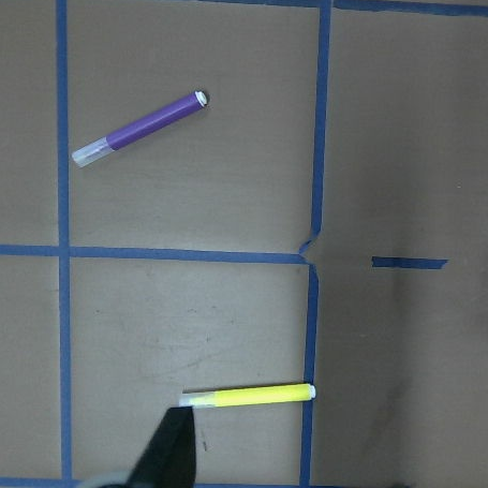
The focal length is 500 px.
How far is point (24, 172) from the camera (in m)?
0.46
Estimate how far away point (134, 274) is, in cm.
47.7
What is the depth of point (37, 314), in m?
0.48
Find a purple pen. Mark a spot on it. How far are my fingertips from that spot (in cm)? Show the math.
Where the fingertips would meet: at (348, 410), depth: about 16.0 cm
Purple pen: at (192, 102), depth: about 45.3 cm
Forward = object depth - fingertip depth = 45.3 - 16.0 = 29.3 cm
Right of the fingertips: about -12.1 cm
Down from the fingertips: about -17.5 cm
Total distance = sqrt(forward^2 + right^2 + down^2) = sqrt(29.3^2 + (-12.1)^2 + (-17.5)^2) = 36.2 cm
